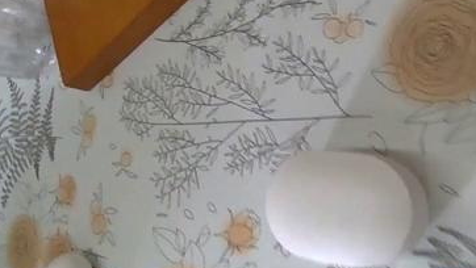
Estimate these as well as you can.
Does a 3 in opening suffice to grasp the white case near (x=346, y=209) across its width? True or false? true
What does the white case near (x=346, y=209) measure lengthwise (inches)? about 2.4 in
